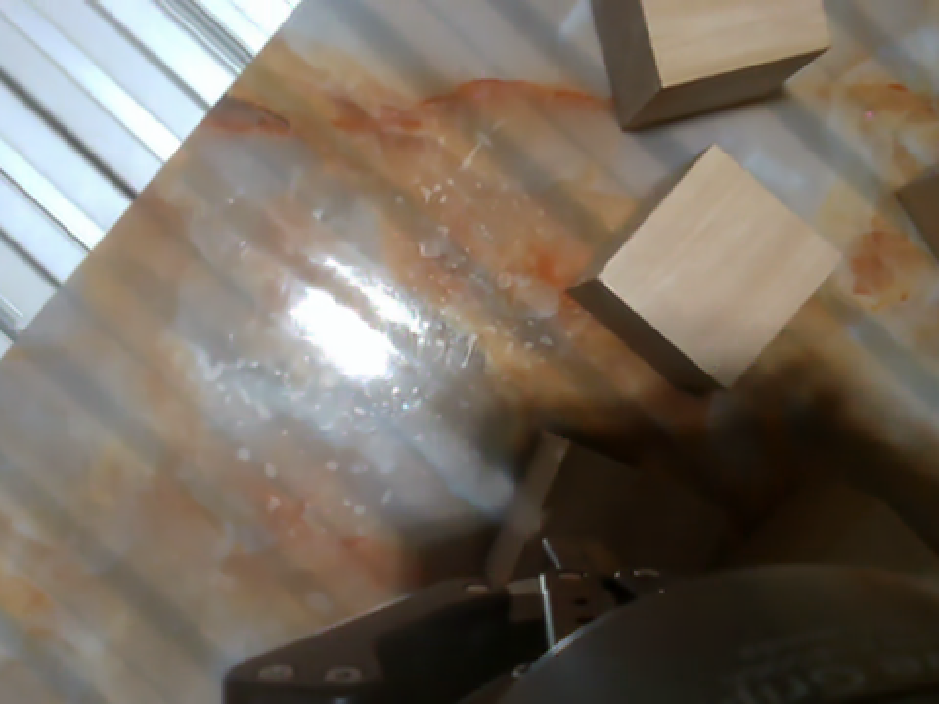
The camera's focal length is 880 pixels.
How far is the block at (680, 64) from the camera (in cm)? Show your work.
Physical size ≈ 7.2 cm
Edge pixels: (607, 64), (806, 64)
Apparent size = 806 - 607 = 199 px
Depth = focal length · physical size / apparent size = 880 · 7.2 / 199 = 31.8 cm
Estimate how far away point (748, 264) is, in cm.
29.9
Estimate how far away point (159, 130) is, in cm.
35.4
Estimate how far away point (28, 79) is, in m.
0.354
